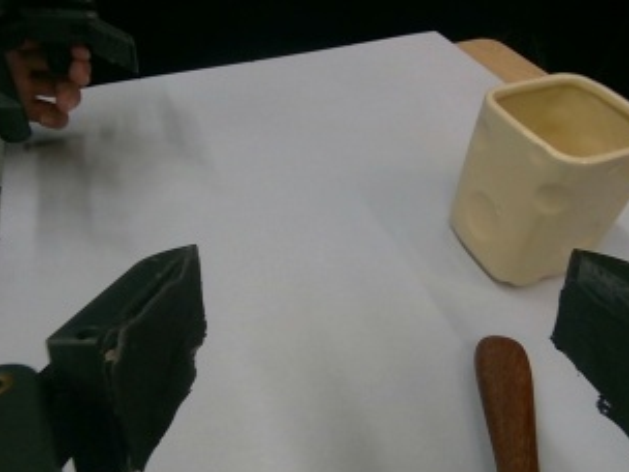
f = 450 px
With the cup as the fixed target, is the handle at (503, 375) moved down or up in the image?
Answer:
Up
Would the gripper, opening to 7 cm, be too small for the cup?
Answer:
Yes
Would moving the cup left or right bring it to the horizontal centre of the image?
Answer:
Left
